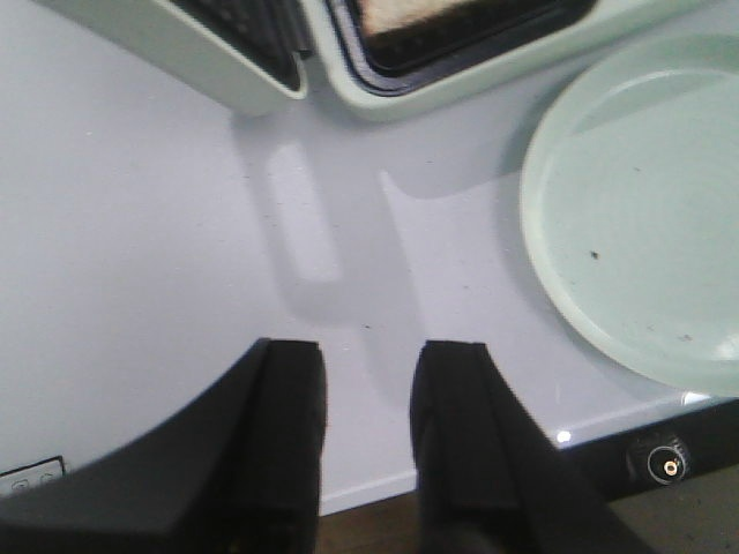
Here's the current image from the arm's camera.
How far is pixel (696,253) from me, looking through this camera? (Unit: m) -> It's about 0.306 m away.
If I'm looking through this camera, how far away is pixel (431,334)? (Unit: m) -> Estimated at 0.333 m.
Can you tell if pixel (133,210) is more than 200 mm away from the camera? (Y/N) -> Y
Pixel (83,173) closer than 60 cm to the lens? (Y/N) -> Y
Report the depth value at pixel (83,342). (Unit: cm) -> Estimated at 37.6 cm.
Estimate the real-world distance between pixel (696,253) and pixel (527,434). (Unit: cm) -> My estimate is 27.0 cm.
